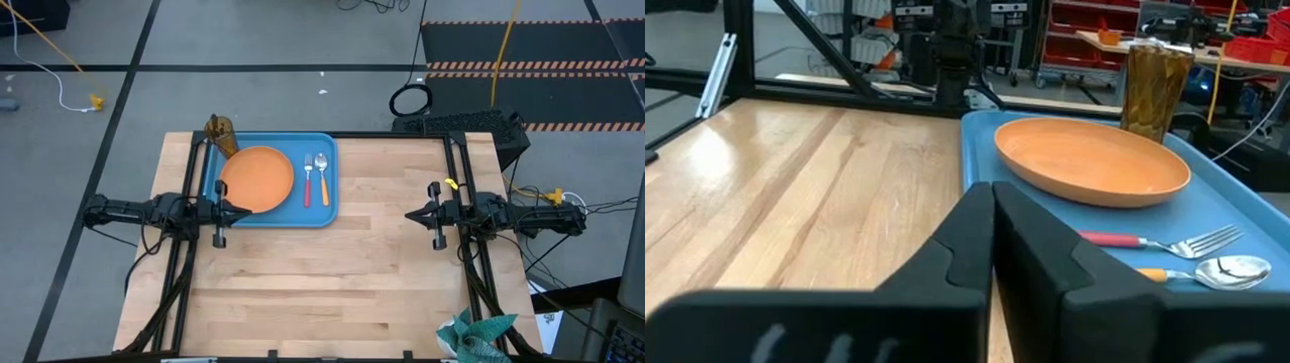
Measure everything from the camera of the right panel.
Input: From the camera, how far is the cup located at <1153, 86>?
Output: 63.5 cm
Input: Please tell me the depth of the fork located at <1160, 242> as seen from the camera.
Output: 44.6 cm
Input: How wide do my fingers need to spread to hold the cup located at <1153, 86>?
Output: 7.7 cm
